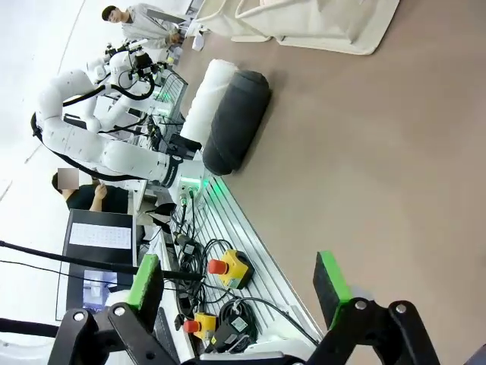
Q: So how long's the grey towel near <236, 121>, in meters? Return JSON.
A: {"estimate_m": 0.210}
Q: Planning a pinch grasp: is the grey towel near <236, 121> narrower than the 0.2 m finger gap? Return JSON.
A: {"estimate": true}
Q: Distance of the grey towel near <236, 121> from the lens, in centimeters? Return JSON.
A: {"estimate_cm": 49.4}
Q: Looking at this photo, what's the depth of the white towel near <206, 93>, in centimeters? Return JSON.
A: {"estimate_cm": 63.2}
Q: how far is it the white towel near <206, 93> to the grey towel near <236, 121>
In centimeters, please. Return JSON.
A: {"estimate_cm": 18.8}
